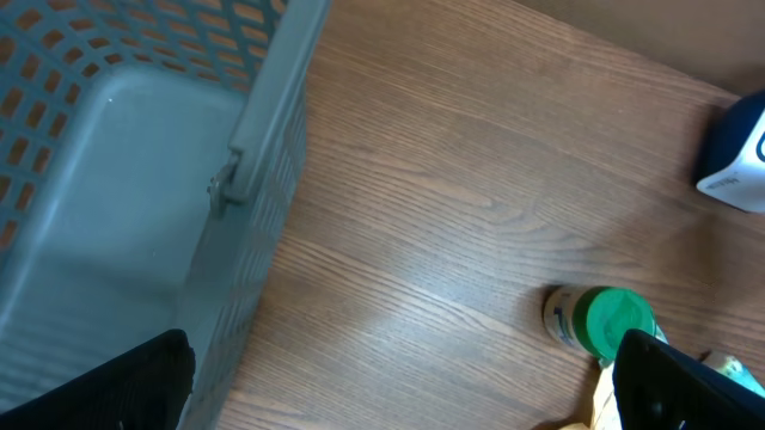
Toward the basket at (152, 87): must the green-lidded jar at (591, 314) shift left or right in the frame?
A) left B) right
A
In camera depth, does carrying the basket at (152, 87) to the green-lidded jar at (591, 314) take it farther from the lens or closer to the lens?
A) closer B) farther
A
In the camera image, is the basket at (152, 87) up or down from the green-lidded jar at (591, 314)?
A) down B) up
B
